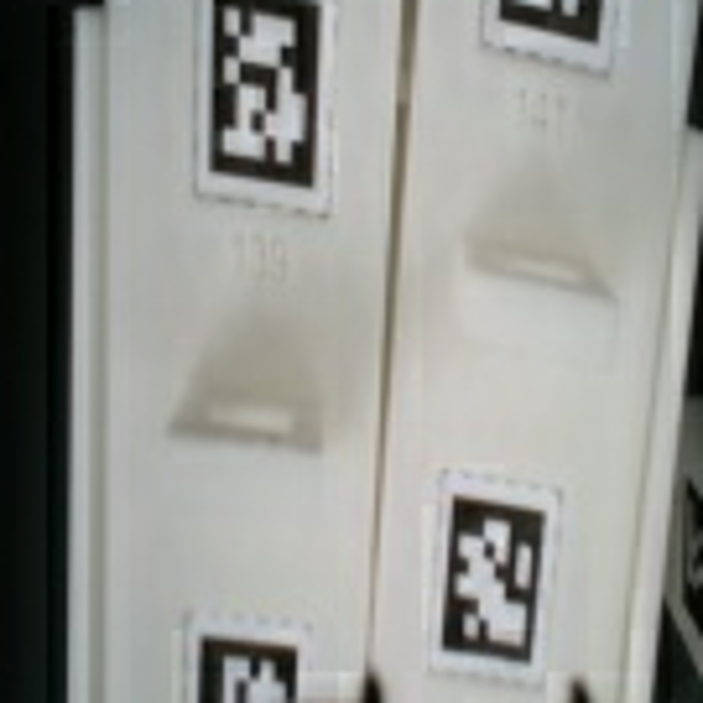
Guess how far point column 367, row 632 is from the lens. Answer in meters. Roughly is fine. 0.17 meters
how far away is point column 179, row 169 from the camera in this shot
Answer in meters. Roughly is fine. 0.16 meters
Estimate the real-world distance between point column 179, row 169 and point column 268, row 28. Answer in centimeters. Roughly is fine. 2 centimeters
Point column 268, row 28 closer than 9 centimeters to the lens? no
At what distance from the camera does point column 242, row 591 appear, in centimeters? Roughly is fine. 17 centimeters
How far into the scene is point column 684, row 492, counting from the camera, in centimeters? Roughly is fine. 21 centimeters
